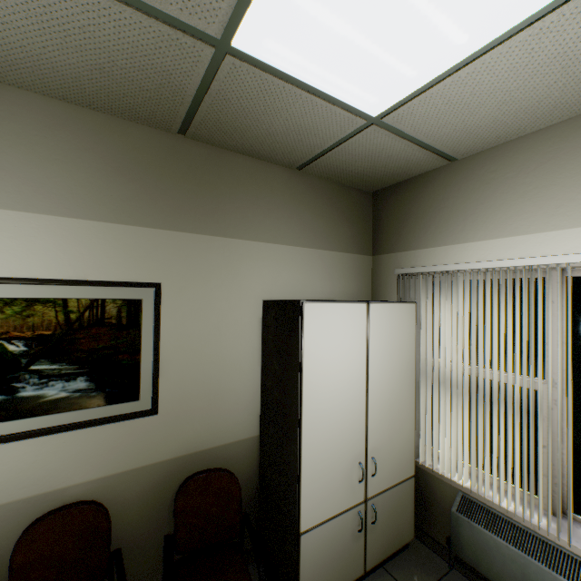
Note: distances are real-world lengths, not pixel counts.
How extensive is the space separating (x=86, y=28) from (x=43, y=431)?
2.04 meters

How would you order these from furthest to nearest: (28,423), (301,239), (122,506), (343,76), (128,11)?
(301,239) → (122,506) → (28,423) → (343,76) → (128,11)

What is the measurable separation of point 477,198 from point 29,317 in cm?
312

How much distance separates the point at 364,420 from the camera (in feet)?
7.13

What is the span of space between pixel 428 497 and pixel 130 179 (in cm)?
347

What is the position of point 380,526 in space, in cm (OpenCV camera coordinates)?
(70, 183, 226)

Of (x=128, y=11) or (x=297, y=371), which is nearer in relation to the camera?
(x=128, y=11)

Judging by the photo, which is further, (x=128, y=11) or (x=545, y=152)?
(x=545, y=152)

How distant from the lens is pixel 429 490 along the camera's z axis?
8.32 ft

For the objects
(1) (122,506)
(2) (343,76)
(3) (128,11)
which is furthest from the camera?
(1) (122,506)

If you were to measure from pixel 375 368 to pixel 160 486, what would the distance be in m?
1.74

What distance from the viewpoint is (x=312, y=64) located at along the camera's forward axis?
1.42 metres

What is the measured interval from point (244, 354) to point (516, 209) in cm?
227

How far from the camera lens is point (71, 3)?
1140mm

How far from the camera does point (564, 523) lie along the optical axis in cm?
185

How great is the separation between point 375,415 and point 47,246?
2.46m

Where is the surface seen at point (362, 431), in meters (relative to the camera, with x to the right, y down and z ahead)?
(0.54, 1.05, 2.16)

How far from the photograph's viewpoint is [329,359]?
2.00m

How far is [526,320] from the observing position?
195 centimetres

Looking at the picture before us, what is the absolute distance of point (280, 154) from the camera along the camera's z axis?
2336 mm

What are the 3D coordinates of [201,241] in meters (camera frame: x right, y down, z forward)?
(-0.67, -0.37, 2.16)

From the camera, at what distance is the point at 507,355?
1.95 m

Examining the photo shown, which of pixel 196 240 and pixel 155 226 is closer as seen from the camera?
pixel 155 226
